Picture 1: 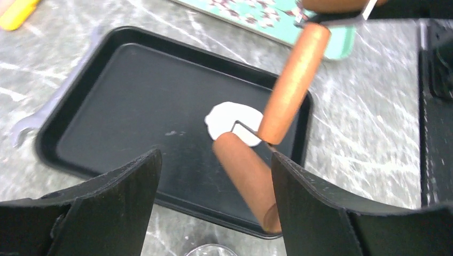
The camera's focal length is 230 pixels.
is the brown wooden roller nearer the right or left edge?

Right.

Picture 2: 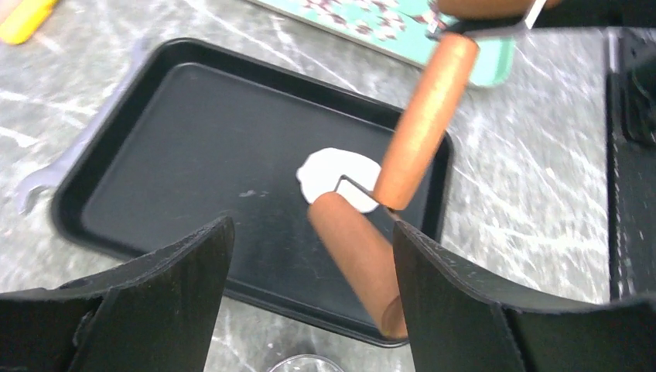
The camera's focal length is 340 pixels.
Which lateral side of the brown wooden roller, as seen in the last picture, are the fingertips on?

Left.

